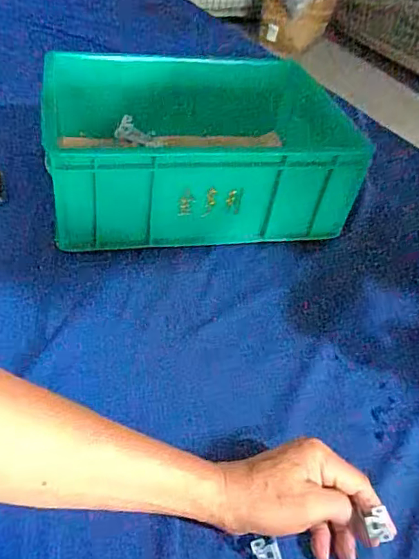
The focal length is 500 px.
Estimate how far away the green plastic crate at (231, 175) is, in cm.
73.6
